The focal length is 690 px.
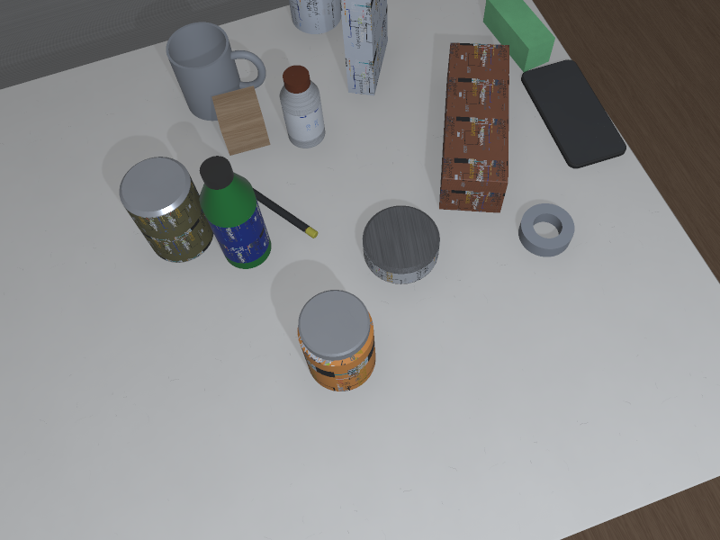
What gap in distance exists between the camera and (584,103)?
0.850 m

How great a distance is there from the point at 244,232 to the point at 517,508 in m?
0.383

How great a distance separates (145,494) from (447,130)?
1.636 ft

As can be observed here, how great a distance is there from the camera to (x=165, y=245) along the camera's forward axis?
2.445ft

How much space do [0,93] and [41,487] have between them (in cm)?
53.2

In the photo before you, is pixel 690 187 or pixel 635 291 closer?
pixel 635 291

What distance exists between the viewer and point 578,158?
2.673ft

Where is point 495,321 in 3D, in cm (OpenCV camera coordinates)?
(14.6, 5.6, 73.8)

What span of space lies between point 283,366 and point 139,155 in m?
0.340

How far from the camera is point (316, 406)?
2.316ft

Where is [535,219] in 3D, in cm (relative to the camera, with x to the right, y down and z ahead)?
(19.7, -5.7, 77.0)

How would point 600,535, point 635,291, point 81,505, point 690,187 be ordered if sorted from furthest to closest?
1. point 690,187
2. point 600,535
3. point 635,291
4. point 81,505

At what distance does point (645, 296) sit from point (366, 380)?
31.6cm

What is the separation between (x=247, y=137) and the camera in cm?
83.0

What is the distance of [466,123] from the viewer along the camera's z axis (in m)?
0.775

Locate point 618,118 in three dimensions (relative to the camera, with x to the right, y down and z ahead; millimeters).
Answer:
(654, -383, 1733)

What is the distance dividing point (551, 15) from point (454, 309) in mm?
1435

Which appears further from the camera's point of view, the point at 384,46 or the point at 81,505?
the point at 384,46

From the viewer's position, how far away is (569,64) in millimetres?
879

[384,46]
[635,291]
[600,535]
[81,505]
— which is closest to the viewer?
[81,505]

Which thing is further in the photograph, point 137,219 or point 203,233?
point 203,233

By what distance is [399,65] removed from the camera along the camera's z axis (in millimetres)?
902

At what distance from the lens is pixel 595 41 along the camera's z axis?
1847 millimetres
